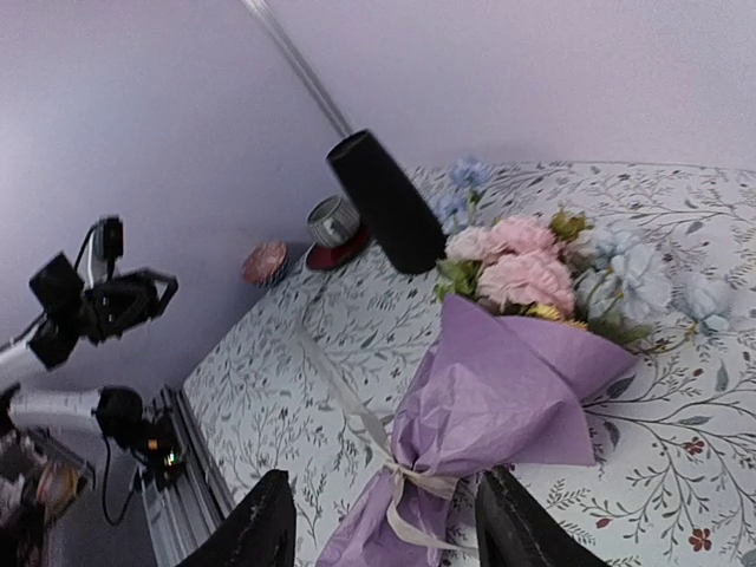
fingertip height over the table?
about 0.247 m
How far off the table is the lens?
about 0.332 m
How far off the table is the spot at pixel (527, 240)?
about 0.109 m
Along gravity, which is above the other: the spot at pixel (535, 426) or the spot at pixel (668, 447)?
the spot at pixel (535, 426)
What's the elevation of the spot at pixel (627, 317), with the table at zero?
about 0.053 m
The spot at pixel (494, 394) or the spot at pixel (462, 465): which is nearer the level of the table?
the spot at pixel (462, 465)
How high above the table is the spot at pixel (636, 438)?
about 0.000 m
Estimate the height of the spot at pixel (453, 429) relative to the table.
about 0.087 m
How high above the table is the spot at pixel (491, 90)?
about 0.146 m
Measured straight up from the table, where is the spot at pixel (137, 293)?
about 0.254 m
